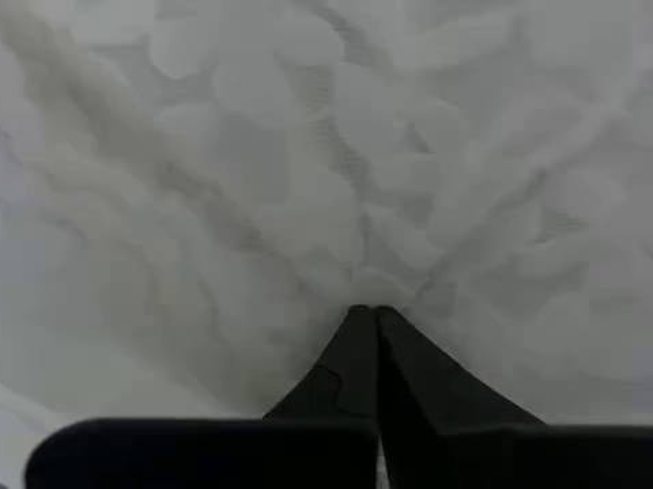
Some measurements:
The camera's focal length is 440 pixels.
What's the range from the camera to the point at [40, 268]? In inches, please. Tell me briefly. Maybe 4.8in.
What's the range from the camera to the point at [182, 239]? In inches, please. Tell me briefly. Maybe 4.4in.
What's the range from the camera to the point at [567, 178]? In inches, please. Tell me briefly. Maybe 3.6in.
What's the range from the camera to the point at [610, 232]? In inches, please. Tell me briefly. Maybe 3.7in.
What's the range from the camera to the point at [629, 200]? In inches, please. Tell me briefly. Maybe 3.6in.
